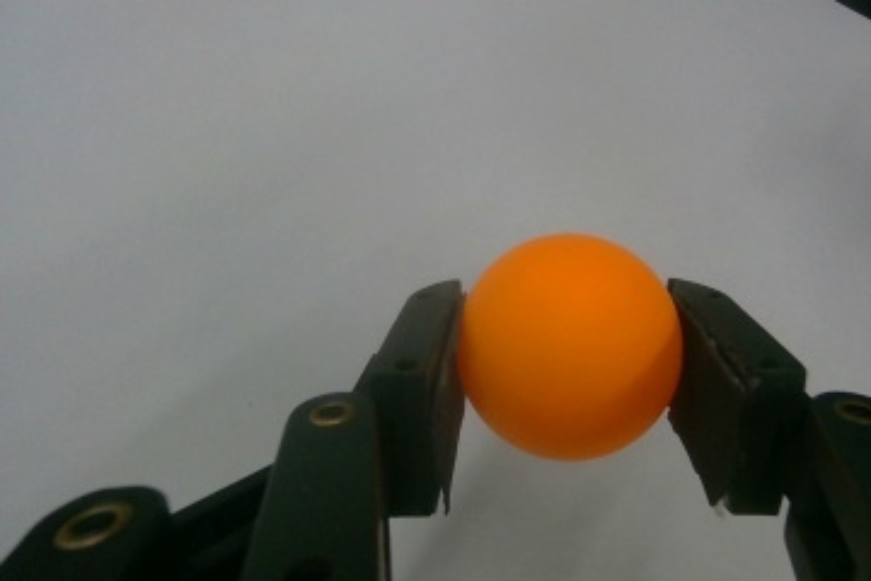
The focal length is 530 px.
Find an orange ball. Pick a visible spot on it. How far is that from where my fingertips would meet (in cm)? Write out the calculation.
Where the fingertips would meet: at (561, 320), depth ≈ 11.2 cm
Orange ball: at (572, 337), depth ≈ 6.9 cm
Ahead = object depth − fingertip depth = 6.9 − 11.2 = -4.3 cm
Right of the fingertips ≈ -0.3 cm
Down from the fingertips ≈ 0.0 cm
Distance = √(ahead² + right² + down²) = √((-4.3)² + (-0.3)² + 0.0²) = 4.3 cm
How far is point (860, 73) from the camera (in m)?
0.314
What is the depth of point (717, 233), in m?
0.218
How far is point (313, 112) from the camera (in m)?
0.204
